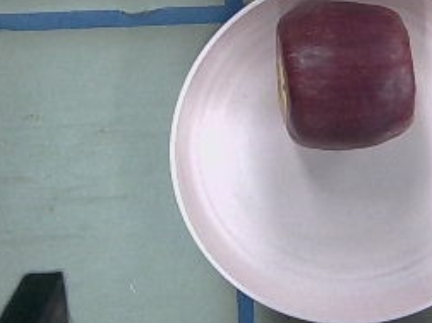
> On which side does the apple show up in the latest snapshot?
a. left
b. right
b
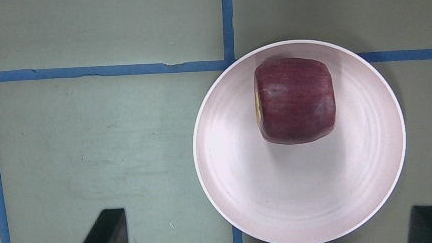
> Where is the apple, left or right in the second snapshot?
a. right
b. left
a
